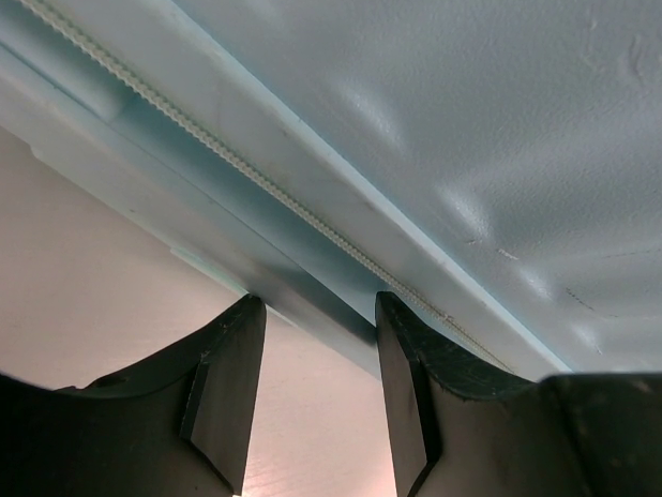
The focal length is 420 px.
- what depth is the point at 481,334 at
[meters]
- Close to 0.158 m.
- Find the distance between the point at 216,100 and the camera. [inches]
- 4.1 in or so.
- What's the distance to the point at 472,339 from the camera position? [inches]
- Maybe 6.3 in.
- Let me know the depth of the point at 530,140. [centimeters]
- The point at 530,140 sits about 9.5 cm away.
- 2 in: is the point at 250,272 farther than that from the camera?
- Yes.
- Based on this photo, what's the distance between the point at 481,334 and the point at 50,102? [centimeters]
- Roughly 15.4 cm.
